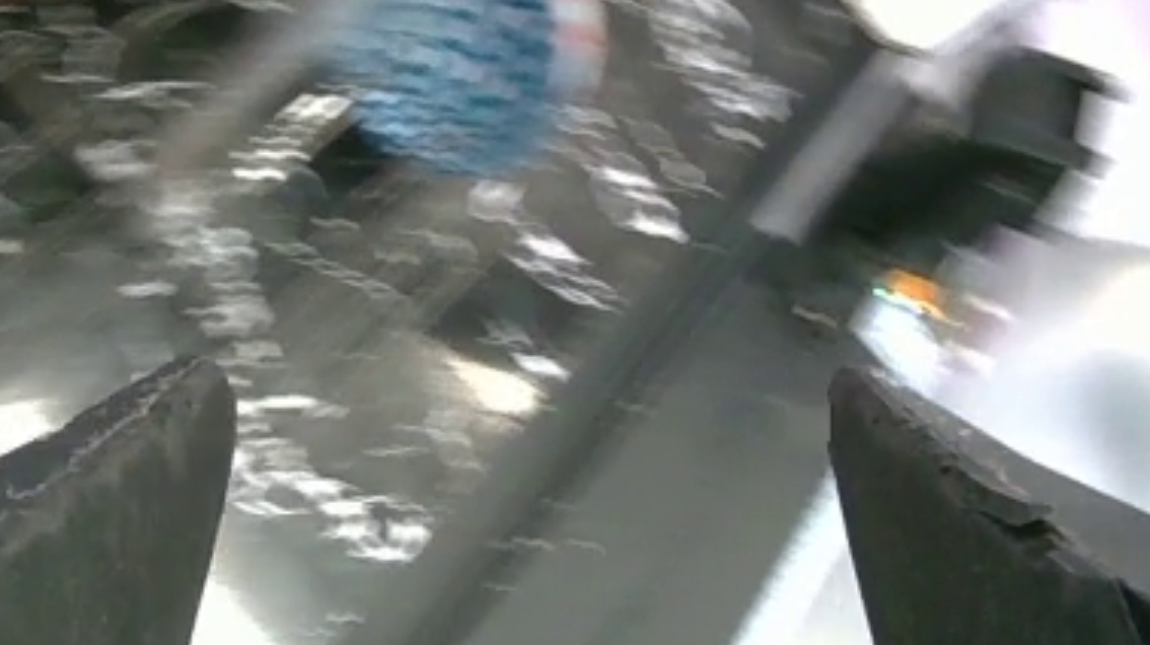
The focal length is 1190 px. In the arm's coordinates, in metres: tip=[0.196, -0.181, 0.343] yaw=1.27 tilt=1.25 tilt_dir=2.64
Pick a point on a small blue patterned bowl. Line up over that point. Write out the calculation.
Small blue patterned bowl: pixel (466, 65)
Spot straight below the gripper: (51, 531)
Gap right in the picture ≈ 0.117 m
Gap up in the picture ≈ 0.181 m
Picture right, in the arm's axes = (cos(yaw), sin(yaw)) = (cos(1.27), sin(1.27)) = (0.296, 0.955)
Picture up, in the arm's axes = (-sin(yaw), cos(yaw)) = (-0.955, 0.296)
Move = gap right * picture right + gap up * picture up = 0.117 * (0.296, 0.955) + 0.181 * (-0.955, 0.296) = (-0.138, 0.165) m
Goal = tip + move = (0.196, -0.181) + (-0.138, 0.165) = (0.058, -0.016) m
Distance to move = sqrt((-0.138)^2 + 0.165^2) = 0.215 m
Already lined up (within 0.02 m)? 0.215 >= 0.02, so no
